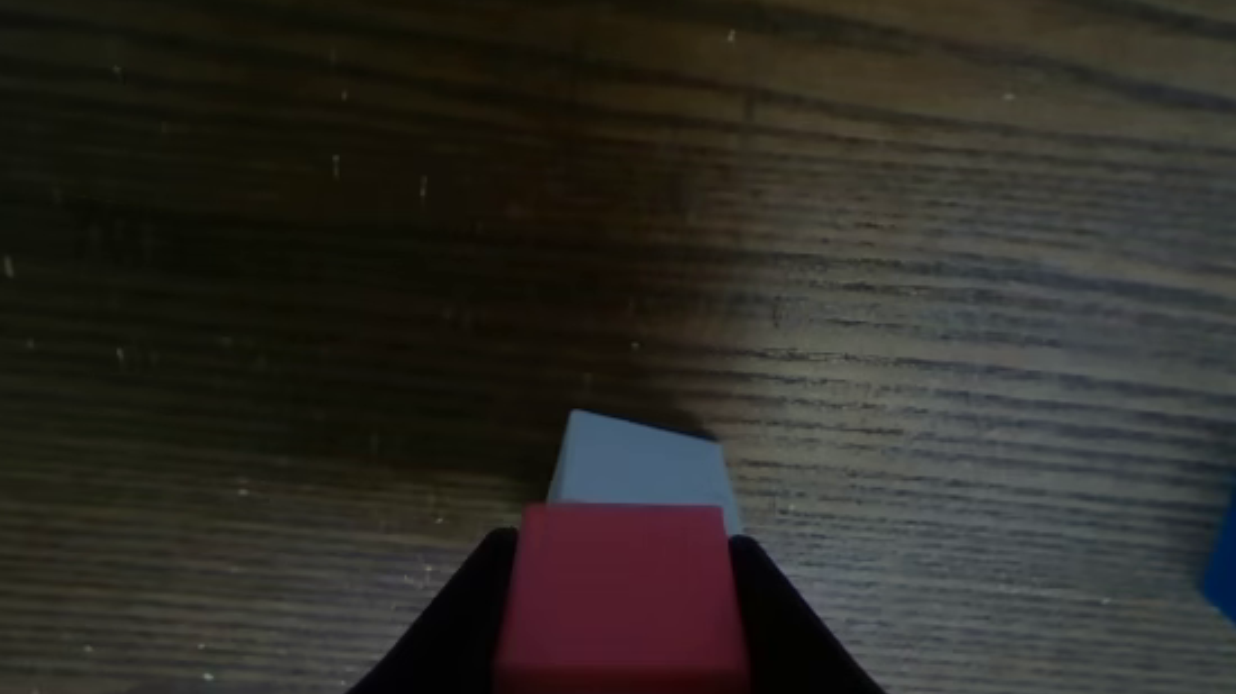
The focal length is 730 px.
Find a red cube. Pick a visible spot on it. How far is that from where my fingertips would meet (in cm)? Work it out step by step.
Where the fingertips would meet: pixel (615, 581), depth: about 9.6 cm
Red cube: pixel (621, 634), depth: about 7.3 cm
Forward = object depth - fingertip depth = 7.3 - 9.6 = -2.3 cm
Right of the fingertips: about 0.1 cm
Down from the fingertips: about -0.3 cm
Total distance = sqrt(forward^2 + right^2 + down^2) = sqrt((-2.3)^2 + 0.1^2 + (-0.3)^2) = 2.3 cm
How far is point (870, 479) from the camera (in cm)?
12.5
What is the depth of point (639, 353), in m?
0.117
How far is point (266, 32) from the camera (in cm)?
10.3
